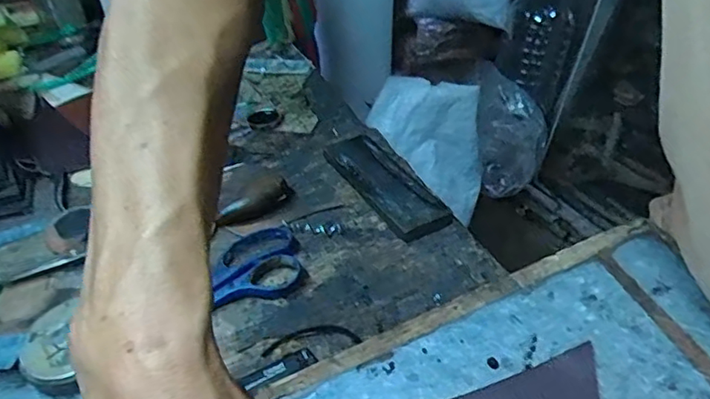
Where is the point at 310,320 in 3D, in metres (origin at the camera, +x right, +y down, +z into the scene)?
(-0.035, 0.094, 0.440)

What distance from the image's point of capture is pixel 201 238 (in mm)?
230

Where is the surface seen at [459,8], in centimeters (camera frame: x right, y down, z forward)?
(32.3, -59.1, 175.3)

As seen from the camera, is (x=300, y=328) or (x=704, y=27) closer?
(x=704, y=27)

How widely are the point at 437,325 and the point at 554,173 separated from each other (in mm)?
1443

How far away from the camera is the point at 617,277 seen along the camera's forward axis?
400 millimetres

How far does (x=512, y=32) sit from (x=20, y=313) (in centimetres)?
151.1

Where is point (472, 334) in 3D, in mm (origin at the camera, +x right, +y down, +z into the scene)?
(79, 91, 383)

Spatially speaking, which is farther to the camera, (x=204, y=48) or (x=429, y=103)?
(x=429, y=103)

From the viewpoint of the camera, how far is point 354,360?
1.254 ft

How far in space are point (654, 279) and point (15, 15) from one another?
35.57 inches

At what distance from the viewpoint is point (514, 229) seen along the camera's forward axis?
1.725 meters

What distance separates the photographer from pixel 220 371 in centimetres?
22.4

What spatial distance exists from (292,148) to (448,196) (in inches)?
24.31

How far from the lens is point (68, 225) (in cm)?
52.6

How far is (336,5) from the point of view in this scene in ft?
5.127

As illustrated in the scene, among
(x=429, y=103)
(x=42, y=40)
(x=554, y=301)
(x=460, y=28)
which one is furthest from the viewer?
(x=460, y=28)

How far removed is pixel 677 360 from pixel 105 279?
1.108 ft

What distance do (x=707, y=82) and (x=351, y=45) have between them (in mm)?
1622

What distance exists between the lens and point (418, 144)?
1.090 metres

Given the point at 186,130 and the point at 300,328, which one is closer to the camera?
the point at 186,130

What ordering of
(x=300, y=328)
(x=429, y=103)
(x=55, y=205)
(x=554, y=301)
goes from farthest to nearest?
(x=429, y=103)
(x=55, y=205)
(x=300, y=328)
(x=554, y=301)

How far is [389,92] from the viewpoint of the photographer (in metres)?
1.082
